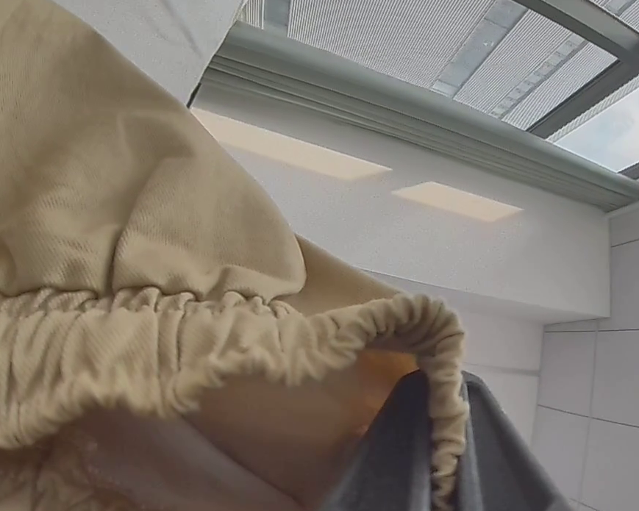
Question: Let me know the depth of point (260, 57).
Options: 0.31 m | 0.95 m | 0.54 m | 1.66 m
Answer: 1.66 m

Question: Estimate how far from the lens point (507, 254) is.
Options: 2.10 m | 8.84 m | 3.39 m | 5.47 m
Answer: 2.10 m

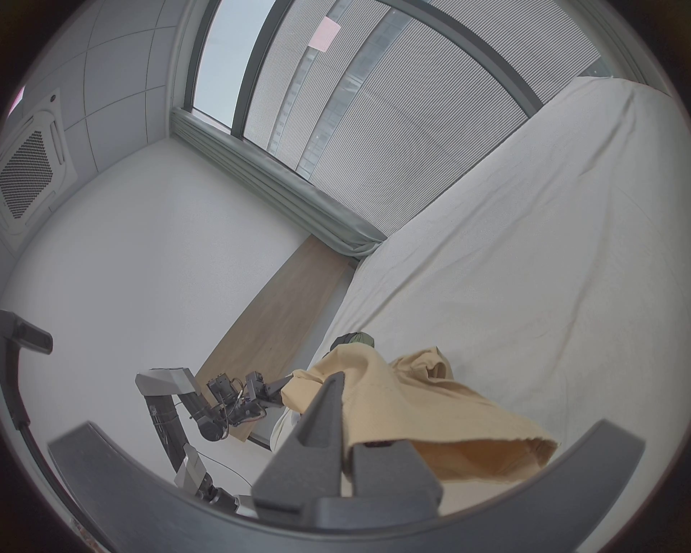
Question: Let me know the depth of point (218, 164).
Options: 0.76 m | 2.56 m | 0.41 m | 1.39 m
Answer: 1.39 m

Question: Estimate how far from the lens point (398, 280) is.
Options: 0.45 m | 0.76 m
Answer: 0.76 m

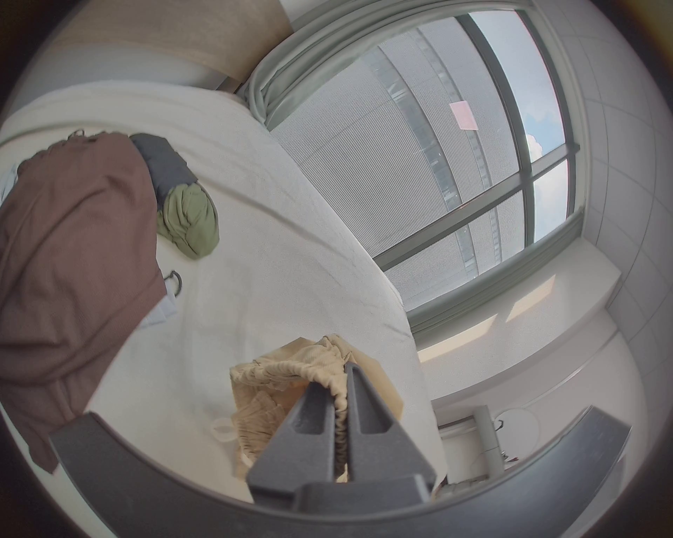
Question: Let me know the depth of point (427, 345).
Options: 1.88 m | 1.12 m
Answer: 1.88 m

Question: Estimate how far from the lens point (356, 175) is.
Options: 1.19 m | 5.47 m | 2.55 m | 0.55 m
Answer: 1.19 m

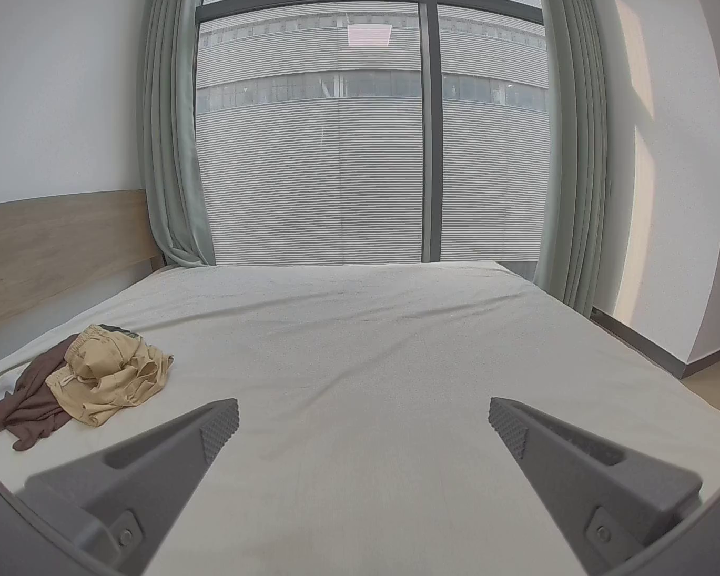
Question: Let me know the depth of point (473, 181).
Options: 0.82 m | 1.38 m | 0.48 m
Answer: 1.38 m

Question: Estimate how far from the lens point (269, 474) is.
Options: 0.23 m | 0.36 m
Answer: 0.36 m

